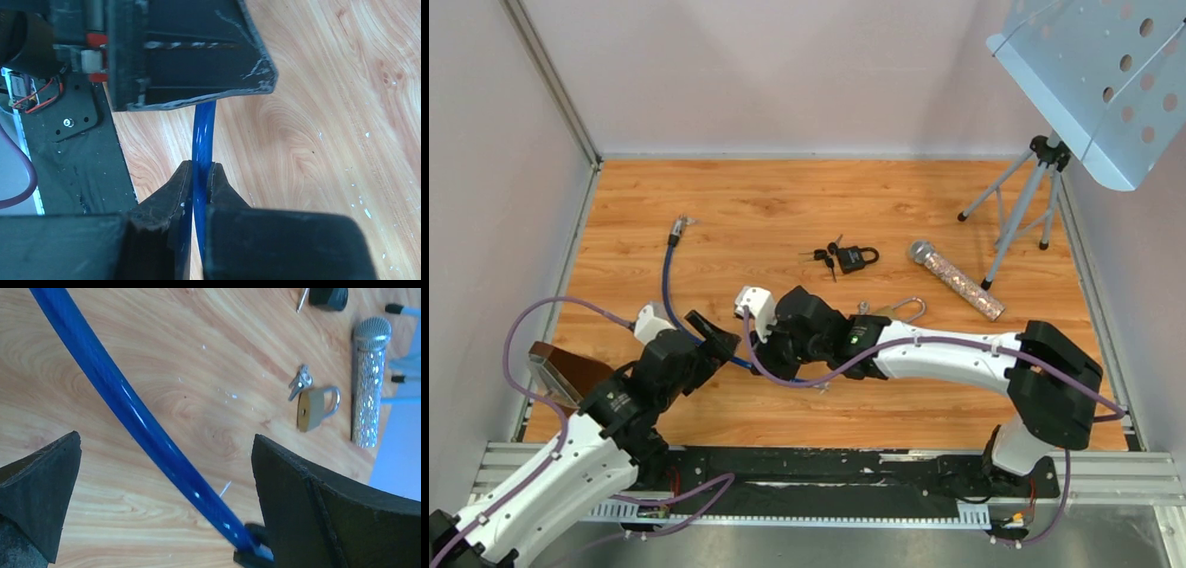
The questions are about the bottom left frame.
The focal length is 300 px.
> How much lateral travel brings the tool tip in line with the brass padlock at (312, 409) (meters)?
0.196 to the right
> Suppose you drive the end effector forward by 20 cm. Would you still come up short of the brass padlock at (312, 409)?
no
